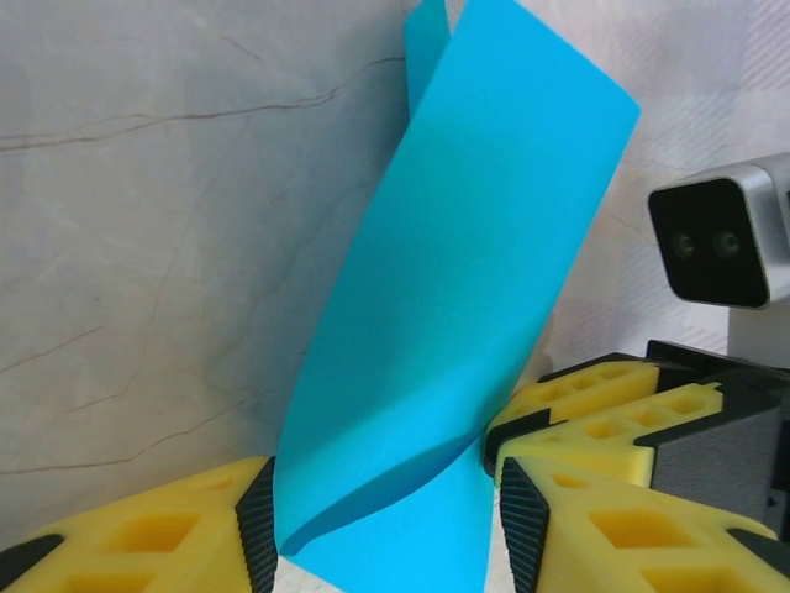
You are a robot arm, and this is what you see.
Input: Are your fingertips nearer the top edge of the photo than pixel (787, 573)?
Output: yes
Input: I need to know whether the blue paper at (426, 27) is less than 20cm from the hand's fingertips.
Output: yes
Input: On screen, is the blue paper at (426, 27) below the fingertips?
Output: no
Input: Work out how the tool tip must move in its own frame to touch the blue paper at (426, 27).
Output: 0.7cm to the right, then 7.9cm up, then 4.1cm forward
